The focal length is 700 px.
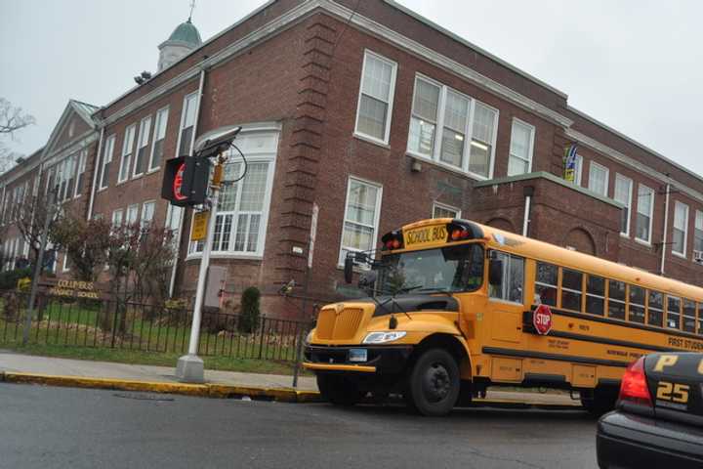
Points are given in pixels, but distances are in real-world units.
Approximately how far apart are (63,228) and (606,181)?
22.0m

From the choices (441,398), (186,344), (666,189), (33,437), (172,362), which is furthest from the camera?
(666,189)

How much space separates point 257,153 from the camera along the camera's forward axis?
20.5 metres

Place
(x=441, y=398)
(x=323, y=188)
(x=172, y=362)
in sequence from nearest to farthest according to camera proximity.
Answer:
(x=441, y=398)
(x=172, y=362)
(x=323, y=188)

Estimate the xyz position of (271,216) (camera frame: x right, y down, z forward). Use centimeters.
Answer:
(-221, -50, 1956)

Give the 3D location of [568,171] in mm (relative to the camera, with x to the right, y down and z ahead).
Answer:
(8137, -2359, 26344)

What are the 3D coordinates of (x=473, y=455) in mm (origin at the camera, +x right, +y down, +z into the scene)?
(1150, 2093, 6656)

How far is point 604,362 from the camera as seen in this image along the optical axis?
39.1ft

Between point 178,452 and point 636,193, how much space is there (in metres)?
29.8

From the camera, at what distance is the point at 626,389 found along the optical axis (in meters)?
4.52

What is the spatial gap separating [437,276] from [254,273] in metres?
9.92

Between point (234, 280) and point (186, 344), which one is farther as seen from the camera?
point (234, 280)

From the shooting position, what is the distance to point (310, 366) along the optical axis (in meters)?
10.1

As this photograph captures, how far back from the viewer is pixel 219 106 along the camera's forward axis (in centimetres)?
2405

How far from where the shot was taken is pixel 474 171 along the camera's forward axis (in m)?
23.6

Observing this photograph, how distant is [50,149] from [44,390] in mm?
38890

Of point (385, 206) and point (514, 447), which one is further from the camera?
point (385, 206)

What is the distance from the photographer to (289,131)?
776 inches

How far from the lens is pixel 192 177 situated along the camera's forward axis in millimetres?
10742

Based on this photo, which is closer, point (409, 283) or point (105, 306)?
point (409, 283)

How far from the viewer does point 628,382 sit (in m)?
4.52

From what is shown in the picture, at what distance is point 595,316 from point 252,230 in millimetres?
10879

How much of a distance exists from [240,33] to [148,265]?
919cm
